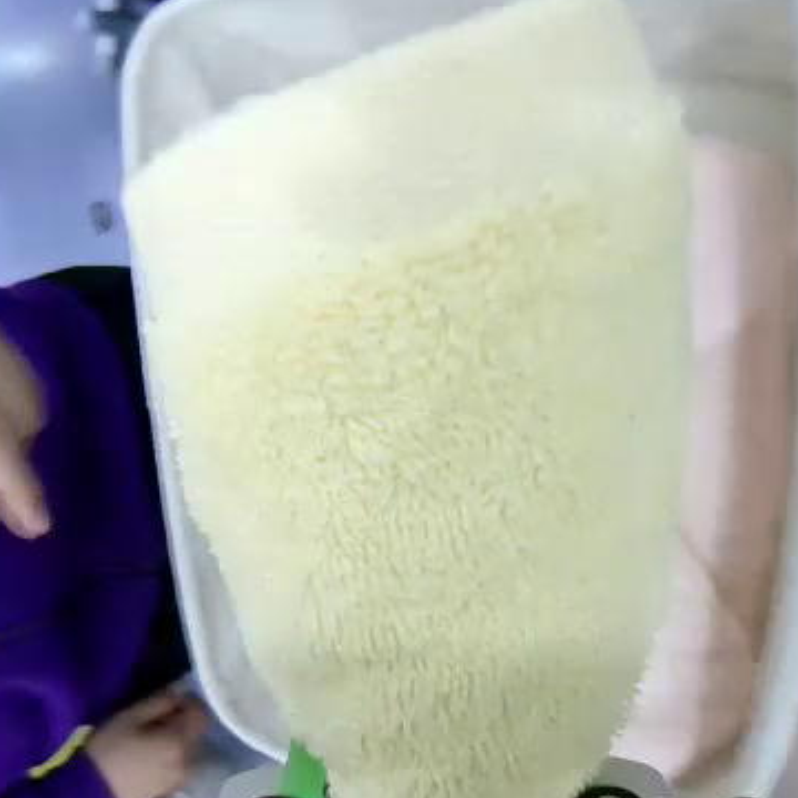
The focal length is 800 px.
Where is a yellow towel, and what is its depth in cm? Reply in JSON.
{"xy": [411, 264], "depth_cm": 7.9}
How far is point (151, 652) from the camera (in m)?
0.580
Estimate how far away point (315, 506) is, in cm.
9.0
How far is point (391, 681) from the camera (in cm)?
9.9
